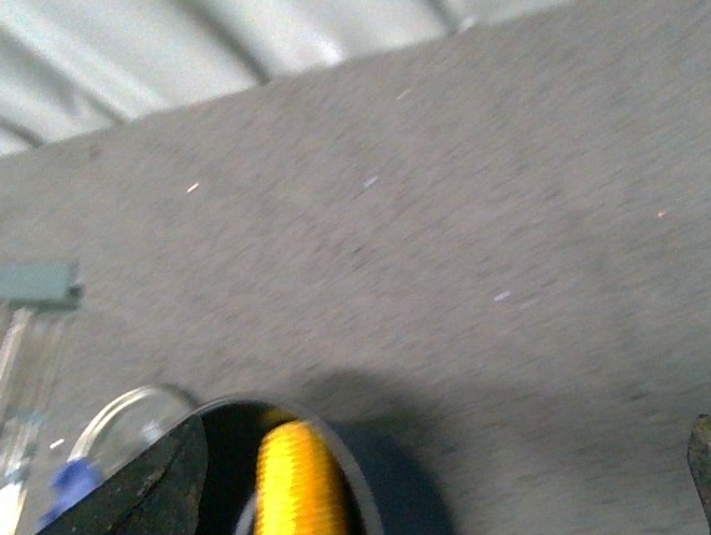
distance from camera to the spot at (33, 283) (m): 0.62
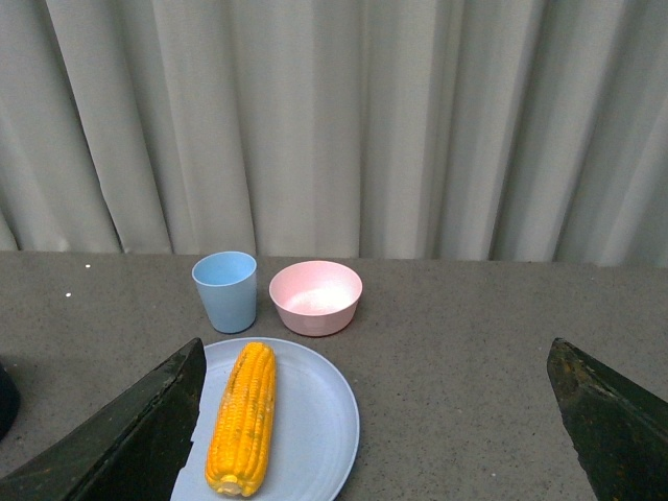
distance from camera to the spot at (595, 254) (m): 0.67
